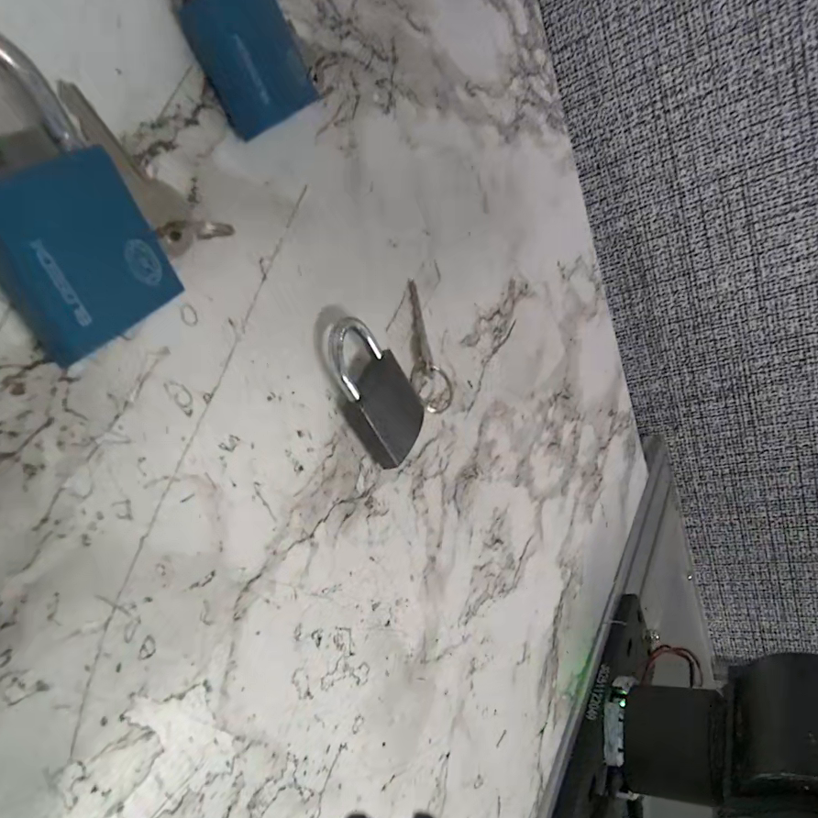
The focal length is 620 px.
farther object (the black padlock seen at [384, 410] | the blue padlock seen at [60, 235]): The black padlock.
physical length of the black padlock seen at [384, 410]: 51 millimeters.
